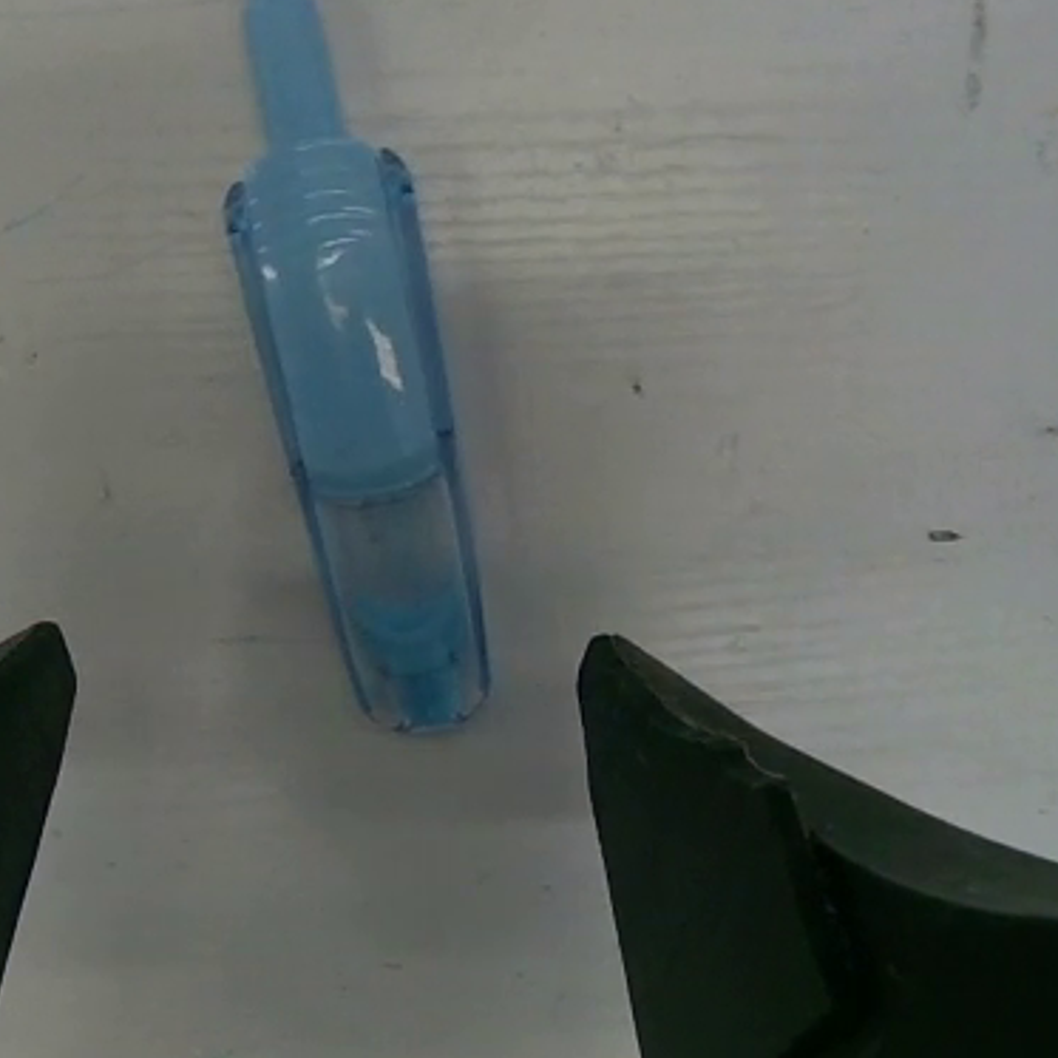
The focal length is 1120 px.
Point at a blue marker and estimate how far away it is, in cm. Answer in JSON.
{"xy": [321, 222], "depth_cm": 15.2}
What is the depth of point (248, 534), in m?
0.172
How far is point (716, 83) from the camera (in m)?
0.156
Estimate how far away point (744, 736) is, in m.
0.107
